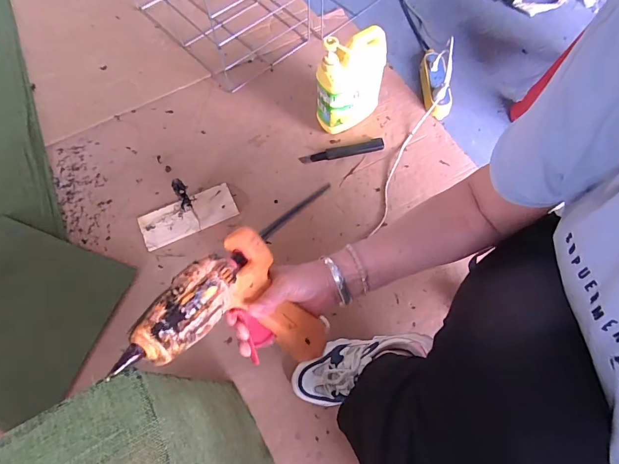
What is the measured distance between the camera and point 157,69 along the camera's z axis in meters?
0.98

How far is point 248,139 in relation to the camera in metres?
0.91

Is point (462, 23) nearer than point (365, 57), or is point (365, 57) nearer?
point (365, 57)

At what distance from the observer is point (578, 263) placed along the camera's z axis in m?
0.29

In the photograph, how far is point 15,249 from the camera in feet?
2.56

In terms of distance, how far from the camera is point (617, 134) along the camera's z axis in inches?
9.92

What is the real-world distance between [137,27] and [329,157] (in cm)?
65.1

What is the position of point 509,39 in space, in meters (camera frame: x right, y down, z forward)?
(0.543, -0.523, 1.020)

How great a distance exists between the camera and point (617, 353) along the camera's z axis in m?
0.26

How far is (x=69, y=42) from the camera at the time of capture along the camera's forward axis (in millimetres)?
1018

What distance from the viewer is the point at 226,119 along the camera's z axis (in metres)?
0.93

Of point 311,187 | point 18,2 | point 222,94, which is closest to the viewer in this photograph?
point 311,187

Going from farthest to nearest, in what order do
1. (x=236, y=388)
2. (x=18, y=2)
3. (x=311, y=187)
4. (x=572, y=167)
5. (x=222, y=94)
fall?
(x=18, y=2)
(x=222, y=94)
(x=311, y=187)
(x=236, y=388)
(x=572, y=167)

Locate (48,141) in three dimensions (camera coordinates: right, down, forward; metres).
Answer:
(-0.605, -0.210, 0.909)

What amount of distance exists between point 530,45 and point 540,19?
0.12m

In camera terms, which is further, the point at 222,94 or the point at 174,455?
the point at 222,94

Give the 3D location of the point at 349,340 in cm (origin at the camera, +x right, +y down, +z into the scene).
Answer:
(7.5, 20.2, 70.8)

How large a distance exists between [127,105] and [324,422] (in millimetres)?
837

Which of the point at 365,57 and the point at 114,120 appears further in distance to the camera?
the point at 114,120

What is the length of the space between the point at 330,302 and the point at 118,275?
1.765 ft

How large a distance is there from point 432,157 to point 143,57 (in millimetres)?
767

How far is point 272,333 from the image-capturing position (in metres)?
0.39

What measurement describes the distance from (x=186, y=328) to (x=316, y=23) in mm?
995
